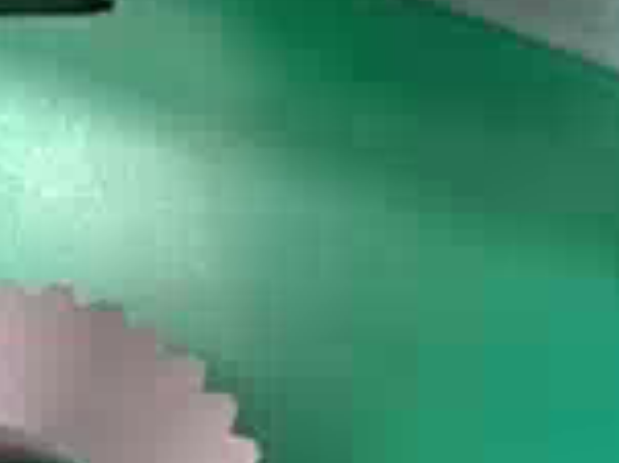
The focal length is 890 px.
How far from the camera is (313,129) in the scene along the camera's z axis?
257 millimetres

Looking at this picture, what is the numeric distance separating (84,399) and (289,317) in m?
0.082

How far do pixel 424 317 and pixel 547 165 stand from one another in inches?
2.45

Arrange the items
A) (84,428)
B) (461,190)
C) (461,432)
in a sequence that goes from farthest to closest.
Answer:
1. (461,190)
2. (461,432)
3. (84,428)

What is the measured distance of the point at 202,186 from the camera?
0.249 metres

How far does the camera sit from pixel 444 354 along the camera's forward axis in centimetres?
23.5

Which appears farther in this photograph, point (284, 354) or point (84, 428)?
point (284, 354)

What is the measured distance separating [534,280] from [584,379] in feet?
0.102

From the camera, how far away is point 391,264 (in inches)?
9.60

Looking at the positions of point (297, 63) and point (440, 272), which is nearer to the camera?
point (440, 272)

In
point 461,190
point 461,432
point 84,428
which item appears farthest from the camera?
point 461,190

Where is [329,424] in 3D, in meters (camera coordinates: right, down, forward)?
(0.006, 0.049, 0.227)

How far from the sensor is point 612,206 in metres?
0.256

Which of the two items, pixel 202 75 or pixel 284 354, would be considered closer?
pixel 284 354

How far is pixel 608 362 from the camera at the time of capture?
237mm

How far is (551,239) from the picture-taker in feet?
0.820

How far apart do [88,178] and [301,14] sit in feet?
0.256

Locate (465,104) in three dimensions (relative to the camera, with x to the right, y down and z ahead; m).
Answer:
(0.047, -0.038, 0.265)

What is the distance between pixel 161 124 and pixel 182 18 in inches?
1.37

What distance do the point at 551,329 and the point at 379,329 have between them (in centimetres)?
4.8

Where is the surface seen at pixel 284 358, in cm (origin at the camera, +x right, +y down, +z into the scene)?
(-0.5, 3.3, 23.2)

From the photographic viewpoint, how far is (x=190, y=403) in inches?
6.40

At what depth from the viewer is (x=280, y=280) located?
0.788 feet
